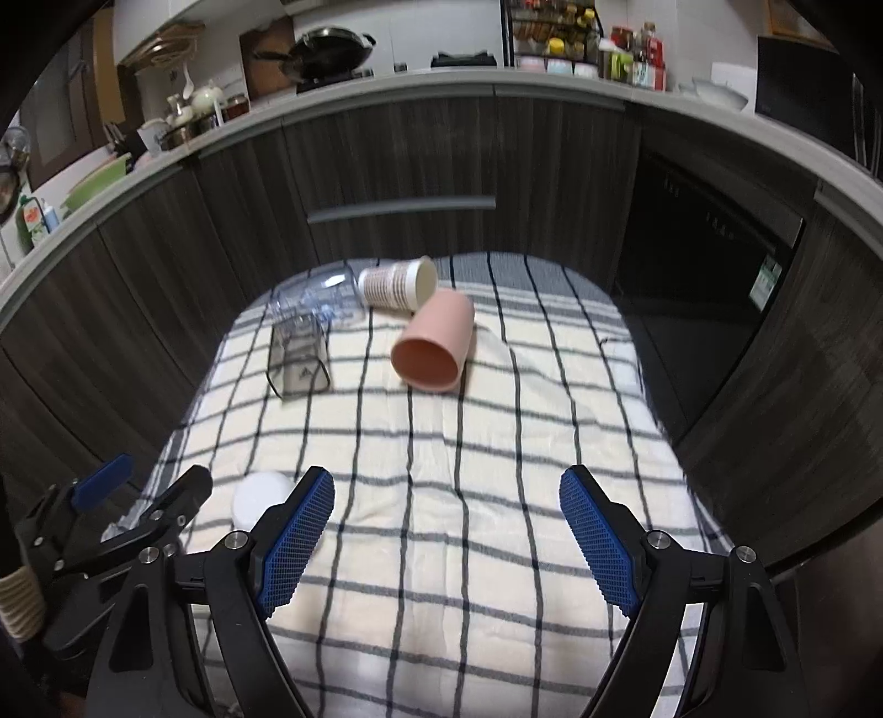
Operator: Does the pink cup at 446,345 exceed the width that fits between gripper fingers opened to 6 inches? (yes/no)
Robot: No
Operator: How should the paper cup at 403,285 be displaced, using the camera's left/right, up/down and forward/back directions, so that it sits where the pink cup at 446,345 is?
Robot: Right by 2.1 inches, down by 3.3 inches, back by 3.6 inches
